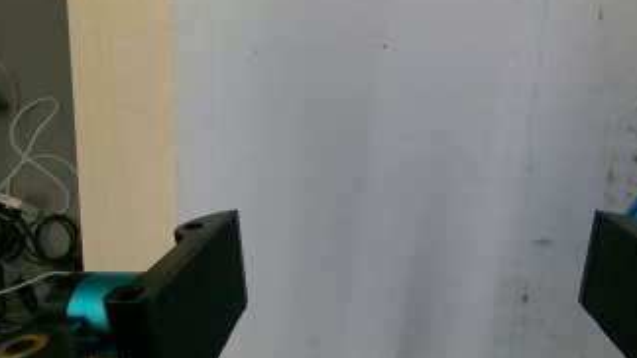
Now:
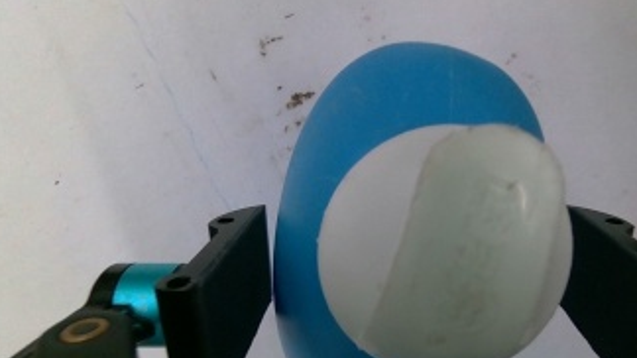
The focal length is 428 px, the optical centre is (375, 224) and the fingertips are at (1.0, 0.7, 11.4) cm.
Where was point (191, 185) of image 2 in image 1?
[507, 114]
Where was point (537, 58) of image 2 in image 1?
out of view
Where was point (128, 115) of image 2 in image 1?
[490, 14]
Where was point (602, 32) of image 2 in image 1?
out of view
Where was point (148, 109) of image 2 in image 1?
[513, 17]
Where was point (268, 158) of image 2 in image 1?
[602, 127]
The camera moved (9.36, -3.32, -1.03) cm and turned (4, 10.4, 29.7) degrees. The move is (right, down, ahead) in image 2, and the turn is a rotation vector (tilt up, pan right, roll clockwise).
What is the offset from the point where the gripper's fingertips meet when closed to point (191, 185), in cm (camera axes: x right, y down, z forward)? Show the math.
In image 1: (507, 114)
Lens distortion: small
Without the rotation = (507, 114) rotated by (-4, -10.4, -29.7) degrees = (367, 117)
Shift in x = 367 - 191 = 176 px
Pixels from centre = 367 - 375 = -8 px
Depth = (focal length · move right - pixels from centre · move ahead) / shift = (428 · 9.36 - (-8) · (-1.03)) / 176 = (4006.08 - 8.24) / 176 = 3997.84 / 176 = 22.7 cm
Right of the camera = (x - centre x) · depth / focal length = (191 - 375) · 22.7 / 428 = -9.8 cm
Down from the camera = (y - centre y) · depth / focal length = (185 - 224) · 22.7 / 428 = -2.1 cm
Offset = (right, down, depth) - fingertips = (-9.8, -2.1, 22.7) - (1.0, 0.7, 11.4) = (-10.8, -2.8, 11.3) cm
Between the fingers? no
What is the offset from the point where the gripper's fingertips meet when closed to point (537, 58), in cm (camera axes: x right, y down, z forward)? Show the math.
In image 1: out of view, so can't triangulate
Depth ≈ 22.7 cm
Right of the camera = (x - centre x) · depth / focal length = (537 - 375) · 22.7 / 428 = 8.6 cm
Down from the camera = (y - centre y) · depth / focal length = (58 - 224) · 22.7 / 428 = -8.8 cm
Offset = (right, down, depth) - fingertips = (8.6, -8.8, 22.7) - (1.0, 0.7, 11.4) = (7.6, -9.5, 11.3) cm
Between the fingers? no
